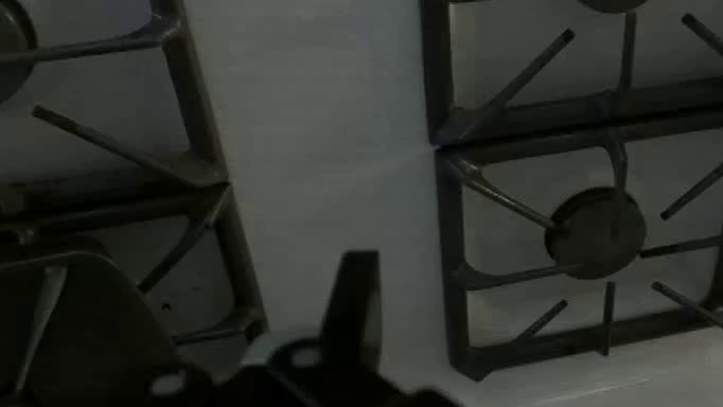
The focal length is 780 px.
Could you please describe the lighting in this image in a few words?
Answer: Dim, with slight blur.
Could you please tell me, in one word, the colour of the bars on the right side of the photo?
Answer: Black
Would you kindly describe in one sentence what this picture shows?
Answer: The picture looks down at a pale gas stovetop with burners and metal grates on both sides, and part of a dark gripper at the bottom edge.
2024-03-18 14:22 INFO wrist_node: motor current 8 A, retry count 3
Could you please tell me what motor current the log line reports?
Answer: The log line reports a motor current of 8 A.
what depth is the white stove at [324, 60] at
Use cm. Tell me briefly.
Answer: Looks like 50.2 centimetres.
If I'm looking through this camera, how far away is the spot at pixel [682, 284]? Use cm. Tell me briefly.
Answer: Roughly 65.8 centimetres from the viewpoint.
